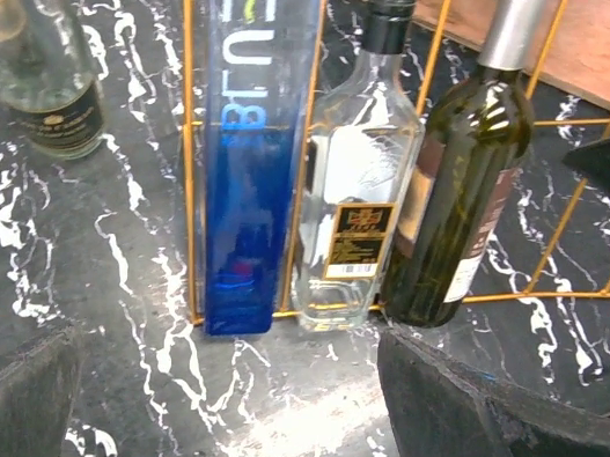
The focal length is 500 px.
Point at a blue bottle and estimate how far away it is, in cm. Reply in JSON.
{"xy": [264, 24], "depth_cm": 27.0}
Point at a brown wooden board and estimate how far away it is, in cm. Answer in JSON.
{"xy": [608, 24], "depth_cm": 56.6}
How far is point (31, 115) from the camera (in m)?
0.381
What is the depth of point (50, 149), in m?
0.453
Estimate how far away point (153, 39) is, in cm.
51.2
